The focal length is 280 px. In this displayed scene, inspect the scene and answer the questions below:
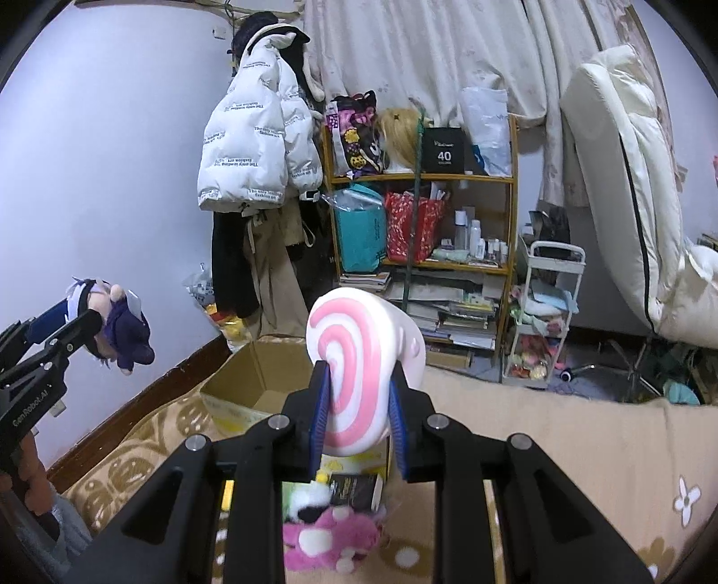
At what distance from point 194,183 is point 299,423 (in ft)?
4.375

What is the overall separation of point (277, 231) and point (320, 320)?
1.028m

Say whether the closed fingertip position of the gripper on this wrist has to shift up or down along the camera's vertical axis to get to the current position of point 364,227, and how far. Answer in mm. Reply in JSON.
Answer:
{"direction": "up", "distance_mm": 288}

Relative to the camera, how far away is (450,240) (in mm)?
1105

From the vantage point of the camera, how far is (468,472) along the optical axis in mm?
52

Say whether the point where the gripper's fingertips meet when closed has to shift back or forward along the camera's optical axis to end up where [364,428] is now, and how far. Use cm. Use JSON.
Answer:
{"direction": "back", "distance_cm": 2.4}

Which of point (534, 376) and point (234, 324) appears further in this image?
point (234, 324)

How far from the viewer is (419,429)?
0.073 m

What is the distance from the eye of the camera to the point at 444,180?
0.894m

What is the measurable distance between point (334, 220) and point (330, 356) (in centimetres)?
96.5

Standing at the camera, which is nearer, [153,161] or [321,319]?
[321,319]

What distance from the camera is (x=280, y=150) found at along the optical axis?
764 mm

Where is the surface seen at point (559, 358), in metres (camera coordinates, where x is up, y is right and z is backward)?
(-0.271, 0.905, -0.973)

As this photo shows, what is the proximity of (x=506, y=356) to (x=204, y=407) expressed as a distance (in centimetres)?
105.7

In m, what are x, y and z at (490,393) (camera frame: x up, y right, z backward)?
(-0.166, 0.232, -0.422)

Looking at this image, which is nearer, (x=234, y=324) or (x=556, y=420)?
(x=556, y=420)

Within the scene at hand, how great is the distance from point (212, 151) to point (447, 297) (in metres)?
0.986

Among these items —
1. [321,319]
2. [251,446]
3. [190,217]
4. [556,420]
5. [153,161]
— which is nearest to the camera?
[251,446]

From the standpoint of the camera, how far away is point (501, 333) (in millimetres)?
993

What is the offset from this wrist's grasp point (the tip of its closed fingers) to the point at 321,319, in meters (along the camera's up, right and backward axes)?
(0.026, -0.018, 0.000)

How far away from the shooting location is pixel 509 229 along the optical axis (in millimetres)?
923

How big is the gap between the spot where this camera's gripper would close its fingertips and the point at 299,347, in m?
0.299

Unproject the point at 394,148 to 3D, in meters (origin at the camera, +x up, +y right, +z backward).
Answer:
(0.551, 0.137, -0.913)

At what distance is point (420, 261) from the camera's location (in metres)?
1.001

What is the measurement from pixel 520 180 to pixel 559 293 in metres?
0.498

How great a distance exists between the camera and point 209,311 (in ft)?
3.584

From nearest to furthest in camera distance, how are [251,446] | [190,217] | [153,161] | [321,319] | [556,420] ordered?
[251,446] → [321,319] → [556,420] → [153,161] → [190,217]
